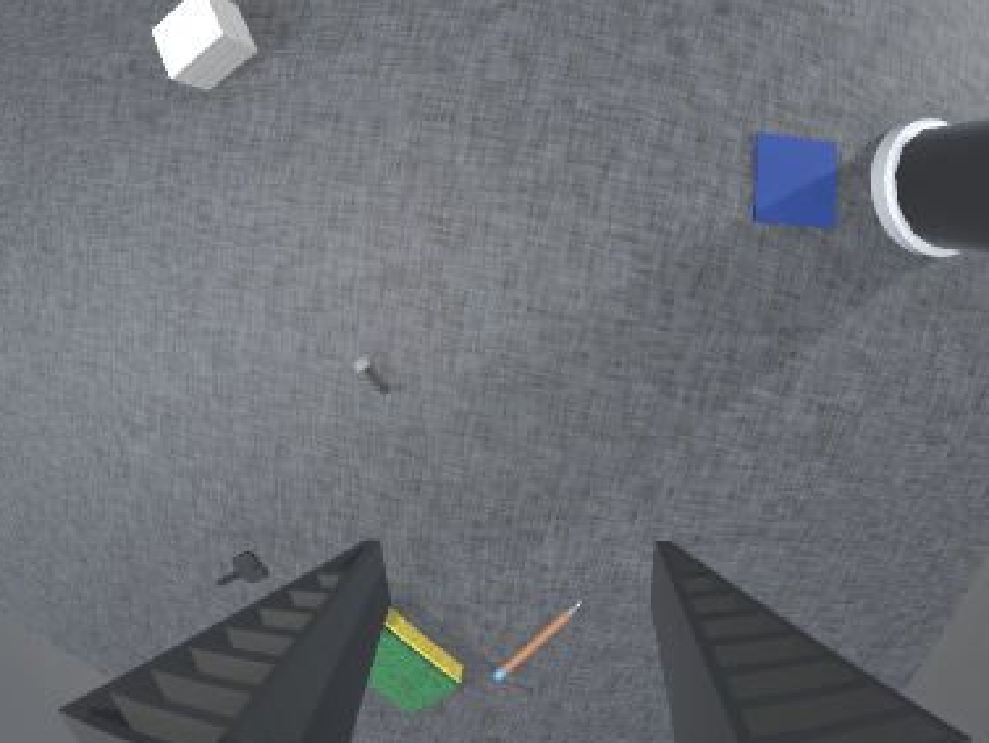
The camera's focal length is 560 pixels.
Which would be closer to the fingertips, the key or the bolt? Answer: the bolt
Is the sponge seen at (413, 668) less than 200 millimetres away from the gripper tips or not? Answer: no
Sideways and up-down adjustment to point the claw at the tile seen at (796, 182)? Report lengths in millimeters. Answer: 151 millimetres to the right and 109 millimetres up
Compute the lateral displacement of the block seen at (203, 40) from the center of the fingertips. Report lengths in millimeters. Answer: 194 millimetres to the left
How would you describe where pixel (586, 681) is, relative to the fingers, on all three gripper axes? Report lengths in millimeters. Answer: 30 millimetres to the right, 266 millimetres down and 222 millimetres forward
